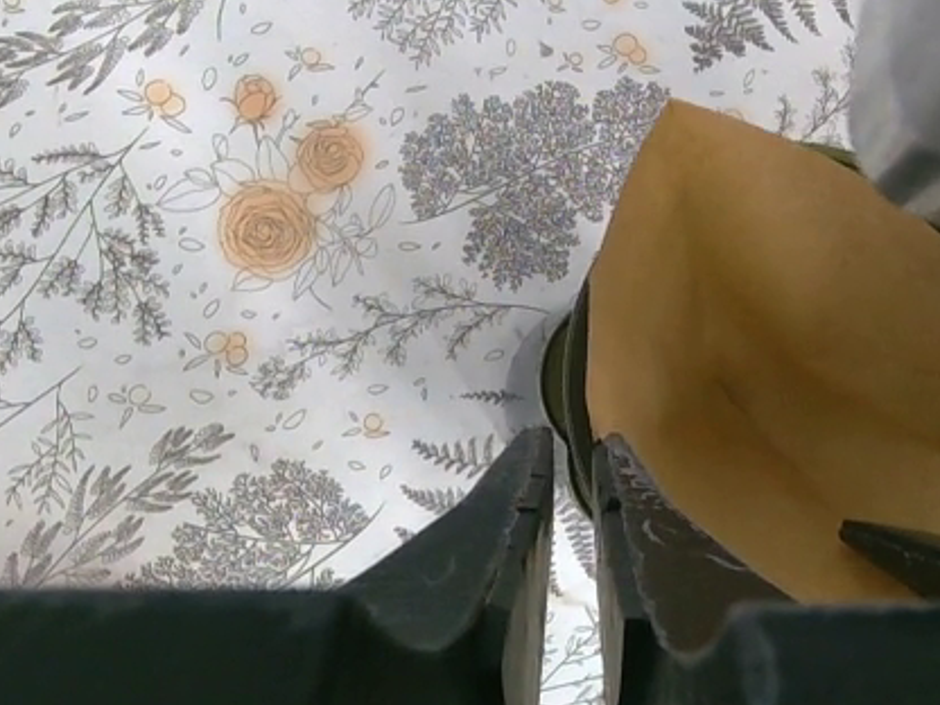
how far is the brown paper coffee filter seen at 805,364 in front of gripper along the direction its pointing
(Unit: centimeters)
approx. 3.5 cm

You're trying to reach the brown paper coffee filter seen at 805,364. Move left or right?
right

